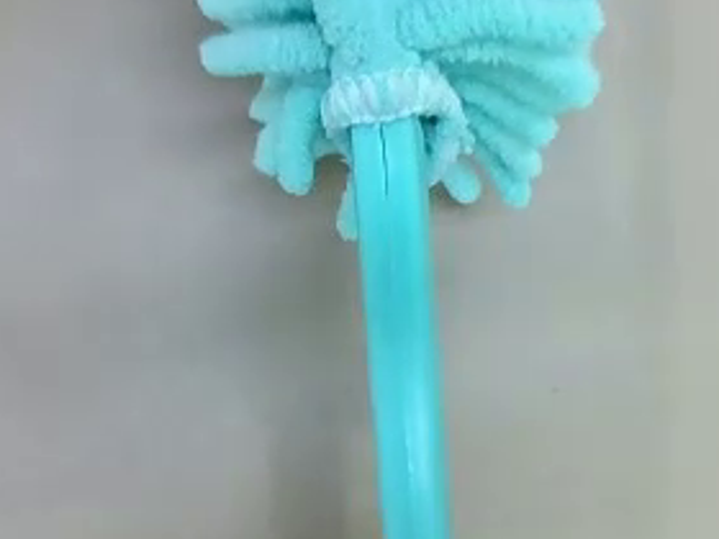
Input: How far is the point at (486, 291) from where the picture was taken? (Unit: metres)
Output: 0.210 metres
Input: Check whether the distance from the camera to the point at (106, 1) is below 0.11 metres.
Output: No
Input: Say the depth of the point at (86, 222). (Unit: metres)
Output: 0.203 metres
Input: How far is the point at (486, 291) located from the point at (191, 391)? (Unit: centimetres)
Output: 7.0 centimetres
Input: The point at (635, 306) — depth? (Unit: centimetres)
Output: 21.3 centimetres
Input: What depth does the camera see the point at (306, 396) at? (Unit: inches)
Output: 8.1 inches
